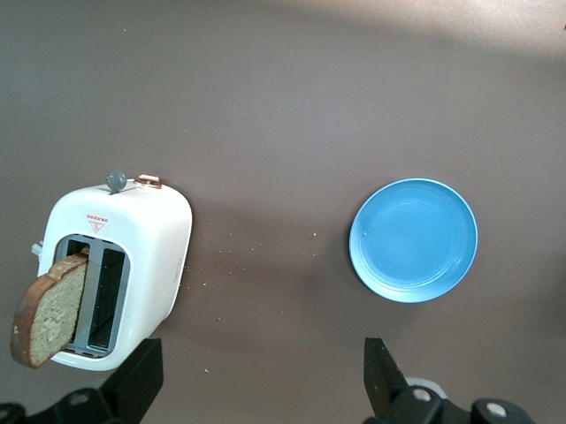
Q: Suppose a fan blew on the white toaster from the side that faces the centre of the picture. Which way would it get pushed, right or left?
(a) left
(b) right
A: a
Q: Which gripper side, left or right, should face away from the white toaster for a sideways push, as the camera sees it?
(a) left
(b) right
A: b
